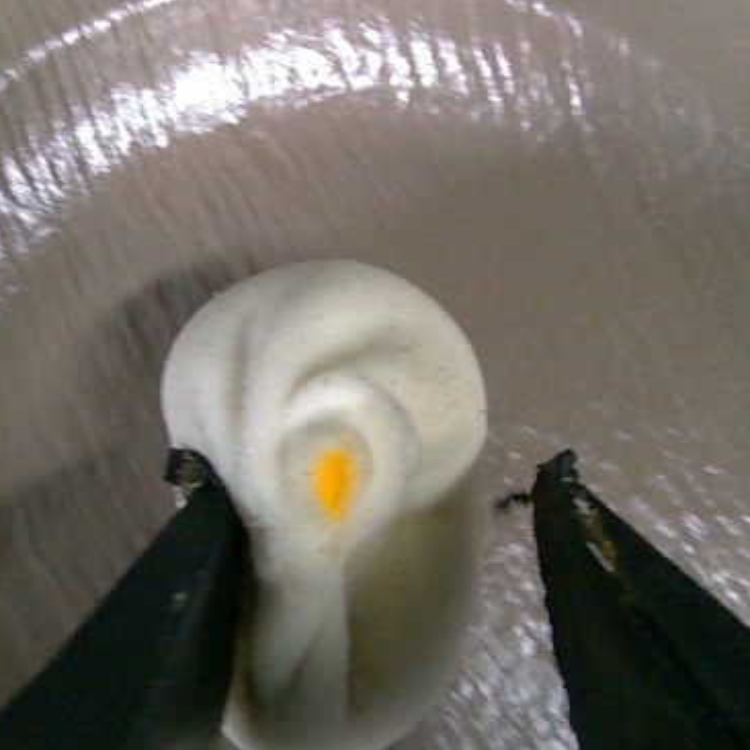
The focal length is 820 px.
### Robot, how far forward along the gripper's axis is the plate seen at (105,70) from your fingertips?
approx. 0.046 metres

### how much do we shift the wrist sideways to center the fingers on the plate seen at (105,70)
left by 0.039 metres

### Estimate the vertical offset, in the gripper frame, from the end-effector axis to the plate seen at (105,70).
up by 0.041 metres

